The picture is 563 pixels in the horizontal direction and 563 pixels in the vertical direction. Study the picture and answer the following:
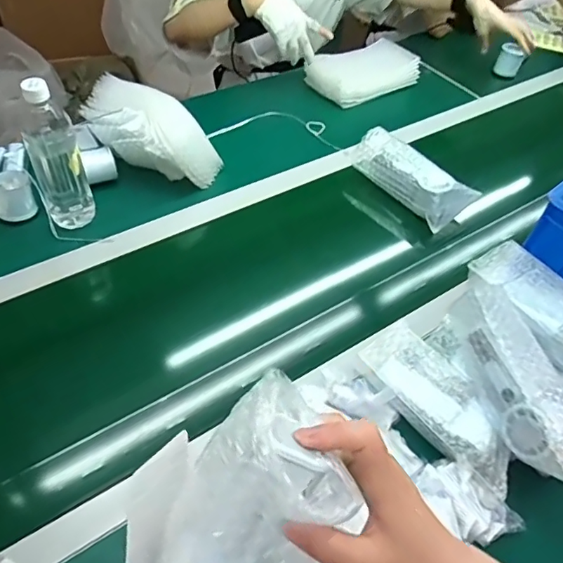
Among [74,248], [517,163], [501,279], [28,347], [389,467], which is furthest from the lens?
[517,163]

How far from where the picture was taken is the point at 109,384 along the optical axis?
1.008m

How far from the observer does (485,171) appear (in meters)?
1.681

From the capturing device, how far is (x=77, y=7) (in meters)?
1.680

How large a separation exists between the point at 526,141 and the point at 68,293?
131.9 cm

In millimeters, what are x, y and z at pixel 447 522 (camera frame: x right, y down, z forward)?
(166, 241, 512)

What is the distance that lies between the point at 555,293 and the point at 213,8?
81.3 centimetres

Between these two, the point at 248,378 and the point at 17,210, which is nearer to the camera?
the point at 248,378

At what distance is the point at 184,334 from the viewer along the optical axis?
41.77 inches

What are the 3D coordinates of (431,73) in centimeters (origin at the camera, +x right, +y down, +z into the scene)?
(34.8, -48.3, 118.8)

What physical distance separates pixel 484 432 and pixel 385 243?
1.529ft

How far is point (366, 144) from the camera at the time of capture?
34.90 inches

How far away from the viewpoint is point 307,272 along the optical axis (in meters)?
1.042

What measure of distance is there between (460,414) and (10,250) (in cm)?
64.6

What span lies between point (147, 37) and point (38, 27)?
1.613 feet

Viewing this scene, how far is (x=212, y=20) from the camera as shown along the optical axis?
1018 millimetres

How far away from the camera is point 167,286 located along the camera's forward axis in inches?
39.72

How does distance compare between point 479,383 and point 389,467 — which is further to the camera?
point 479,383

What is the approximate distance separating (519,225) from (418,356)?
400mm

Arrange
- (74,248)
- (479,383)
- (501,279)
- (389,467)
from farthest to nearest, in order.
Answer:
1. (74,248)
2. (501,279)
3. (479,383)
4. (389,467)

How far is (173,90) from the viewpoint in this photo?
1586mm

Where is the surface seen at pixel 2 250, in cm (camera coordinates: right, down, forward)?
(-40.4, -4.5, 74.2)

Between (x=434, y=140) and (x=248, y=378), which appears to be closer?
(x=248, y=378)
